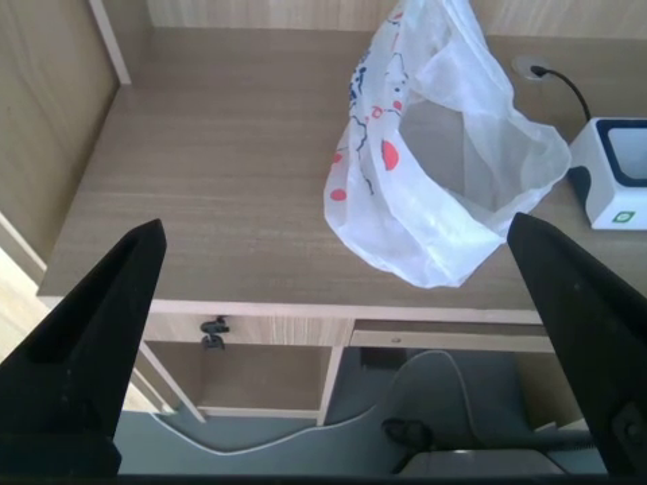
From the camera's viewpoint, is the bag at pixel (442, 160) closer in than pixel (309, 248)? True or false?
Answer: False.
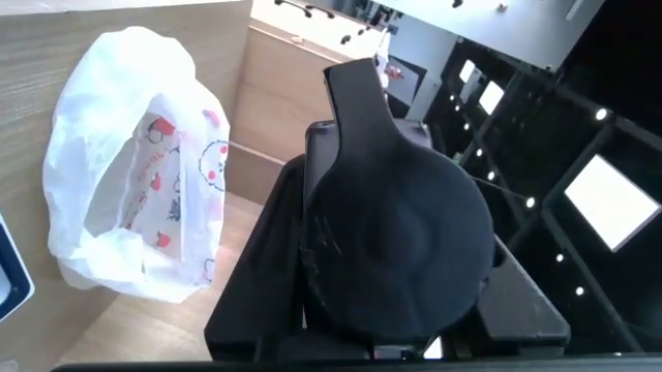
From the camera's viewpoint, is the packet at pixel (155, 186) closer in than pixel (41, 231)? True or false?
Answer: False.
